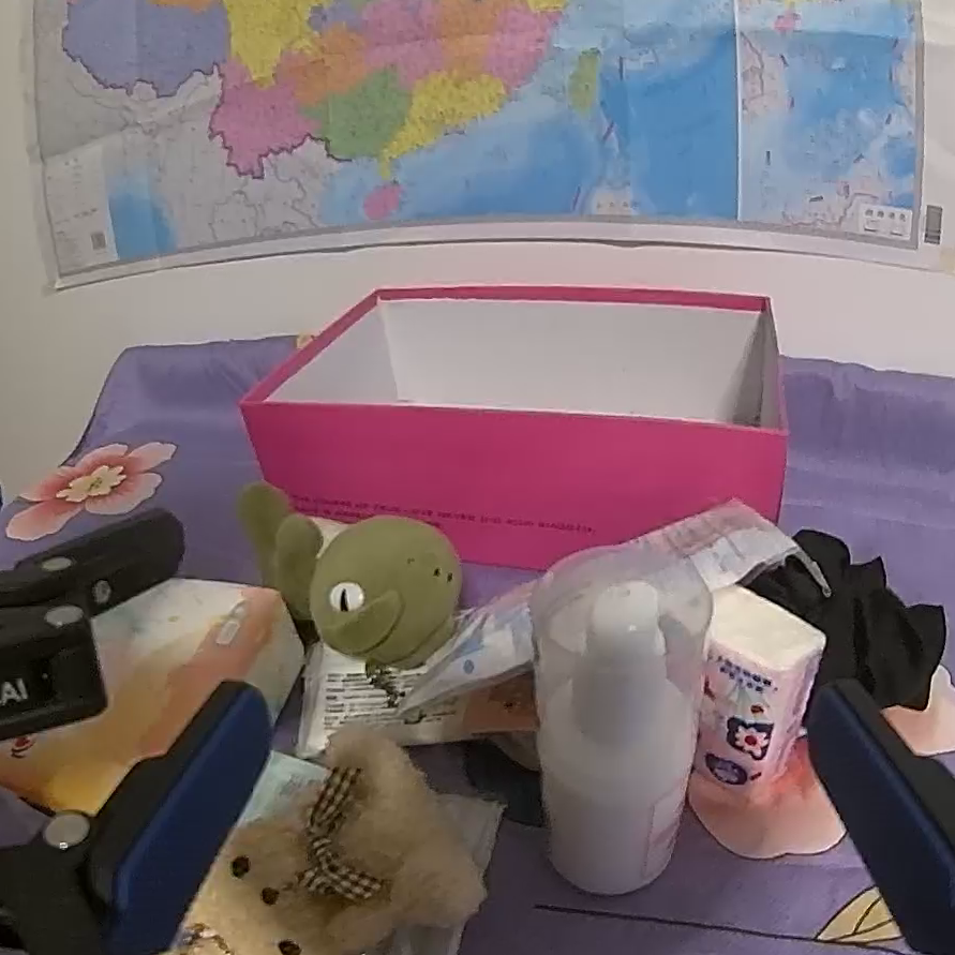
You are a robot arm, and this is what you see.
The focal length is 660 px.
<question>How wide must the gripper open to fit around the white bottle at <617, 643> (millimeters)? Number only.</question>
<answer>40</answer>
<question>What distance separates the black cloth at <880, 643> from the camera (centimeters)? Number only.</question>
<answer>22.7</answer>
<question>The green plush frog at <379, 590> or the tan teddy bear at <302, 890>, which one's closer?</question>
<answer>tan teddy bear</answer>
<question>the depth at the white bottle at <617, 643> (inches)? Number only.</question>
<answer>5.6</answer>
